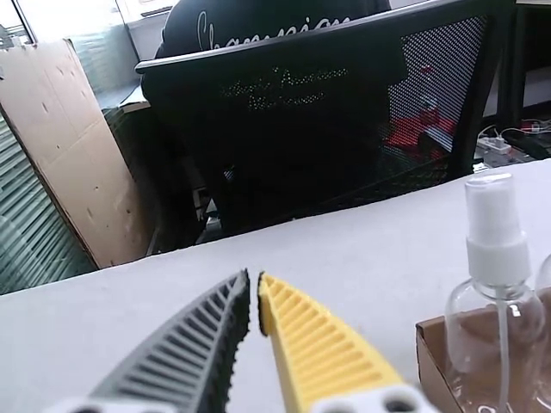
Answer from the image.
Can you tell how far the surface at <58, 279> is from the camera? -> It's 33.9 inches away.
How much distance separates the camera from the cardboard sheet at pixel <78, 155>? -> Approximately 37.3 inches.
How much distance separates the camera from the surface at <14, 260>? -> 31.5 inches.
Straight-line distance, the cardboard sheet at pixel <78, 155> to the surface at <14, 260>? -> I get 11.2 inches.
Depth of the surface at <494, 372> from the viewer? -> Roughly 6.9 inches from the viewpoint.
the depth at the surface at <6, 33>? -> The surface at <6, 33> sits about 32.8 inches away.
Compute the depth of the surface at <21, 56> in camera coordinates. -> Maybe 32.3 inches.
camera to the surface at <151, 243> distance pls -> About 48.0 inches from the camera.
